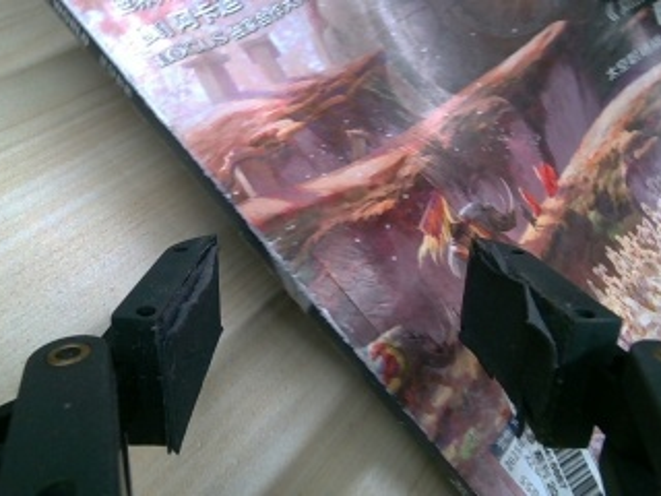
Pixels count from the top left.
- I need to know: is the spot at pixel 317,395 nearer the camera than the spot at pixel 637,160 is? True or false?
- true
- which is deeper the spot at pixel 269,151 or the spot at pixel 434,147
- the spot at pixel 434,147
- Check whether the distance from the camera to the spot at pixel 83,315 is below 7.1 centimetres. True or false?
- false
